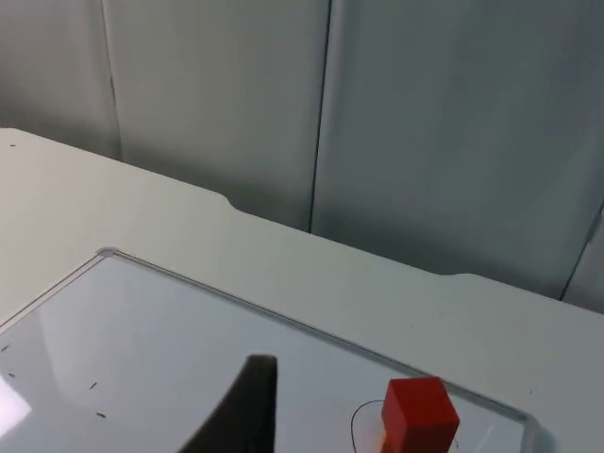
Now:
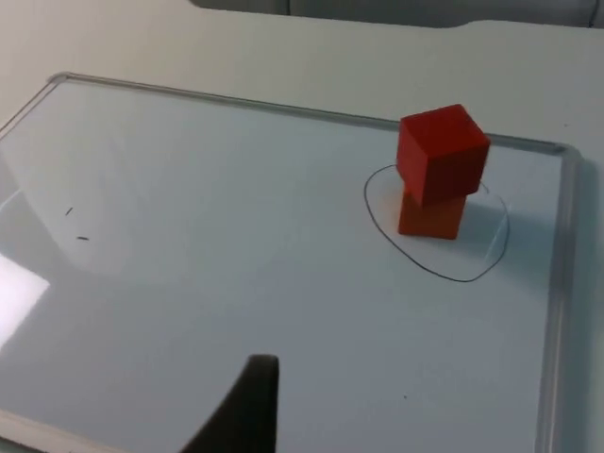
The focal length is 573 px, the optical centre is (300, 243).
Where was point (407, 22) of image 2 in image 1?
[410, 257]
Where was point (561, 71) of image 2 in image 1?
[533, 338]
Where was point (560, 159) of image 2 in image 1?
[522, 426]
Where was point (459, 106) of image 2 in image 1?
[438, 378]
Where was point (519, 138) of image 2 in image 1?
[490, 398]
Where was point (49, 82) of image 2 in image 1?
[98, 254]
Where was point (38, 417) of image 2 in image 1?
out of view
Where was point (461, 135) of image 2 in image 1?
[438, 409]
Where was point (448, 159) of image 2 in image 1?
[424, 429]
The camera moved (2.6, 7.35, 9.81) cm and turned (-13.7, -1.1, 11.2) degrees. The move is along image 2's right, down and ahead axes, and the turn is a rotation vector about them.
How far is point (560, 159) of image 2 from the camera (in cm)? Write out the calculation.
In image 1: (522, 426)
Lens distortion: small
With the camera's turn undone = (522, 426) rotated by (13.7, 1.1, -11.2) degrees = (544, 239)
Shift in y = 239 - 159 = 80 px
Pixels from centre = 239 - 243 = -4 px
Depth = (focal length · move down - pixels from centre · move ahead) / shift = (573 · 7.35 - (-4) · 9.81) / 80 = (4211.55 - (-39.24)) / 80 = 4250.79 / 80 = 53.1 cm
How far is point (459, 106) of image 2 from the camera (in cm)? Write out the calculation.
In image 1: (438, 378)
Lens distortion: small
With the camera's turn undone = (438, 378) rotated by (13.7, 1.1, -11.2) degrees = (457, 210)
Shift in y = 210 - 106 = 104 px
Pixels from centre = 210 - 243 = -33 px
Depth = (focal length · move down - pixels from centre · move ahead) / shift = (573 · 7.35 - (-33) · 9.81) / 104 = (4211.55 - (-323.73)) / 104 = 4535.28 / 104 = 43.6 cm
